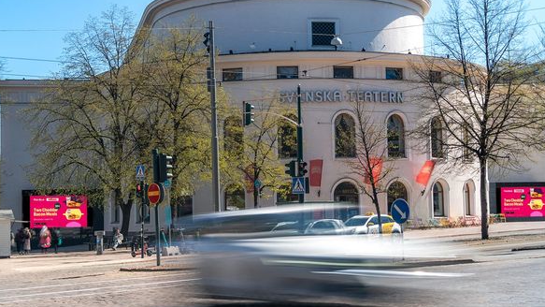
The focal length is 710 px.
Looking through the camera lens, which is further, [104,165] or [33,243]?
[33,243]

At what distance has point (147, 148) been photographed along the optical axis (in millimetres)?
36672

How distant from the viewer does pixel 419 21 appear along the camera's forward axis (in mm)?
57907

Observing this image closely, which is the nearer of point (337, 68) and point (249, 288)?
point (249, 288)

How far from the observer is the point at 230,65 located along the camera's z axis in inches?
1957

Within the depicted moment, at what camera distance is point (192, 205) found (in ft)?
164

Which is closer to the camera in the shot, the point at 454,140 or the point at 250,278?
the point at 250,278

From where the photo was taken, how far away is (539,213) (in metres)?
57.8

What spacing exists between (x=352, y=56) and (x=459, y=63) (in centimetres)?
1492

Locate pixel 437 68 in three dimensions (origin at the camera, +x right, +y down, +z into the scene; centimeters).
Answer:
(846, -433, 3657)

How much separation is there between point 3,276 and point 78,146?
15.7 m

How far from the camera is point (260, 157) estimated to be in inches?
1757

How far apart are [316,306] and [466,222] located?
42917 mm

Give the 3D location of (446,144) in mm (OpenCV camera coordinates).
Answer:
(8681, -444, 35765)

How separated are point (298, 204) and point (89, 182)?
94.4 feet

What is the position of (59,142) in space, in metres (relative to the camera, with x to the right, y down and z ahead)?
(-11.56, -0.58, 38.57)

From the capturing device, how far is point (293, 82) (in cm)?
4898

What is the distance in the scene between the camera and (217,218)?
1280cm

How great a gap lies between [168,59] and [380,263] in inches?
1073

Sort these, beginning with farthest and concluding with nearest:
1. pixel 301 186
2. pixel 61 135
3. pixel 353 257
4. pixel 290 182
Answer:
pixel 290 182
pixel 61 135
pixel 301 186
pixel 353 257

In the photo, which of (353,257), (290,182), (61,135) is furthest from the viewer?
(290,182)

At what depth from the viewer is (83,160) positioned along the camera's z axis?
3925cm

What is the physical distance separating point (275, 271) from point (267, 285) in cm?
31
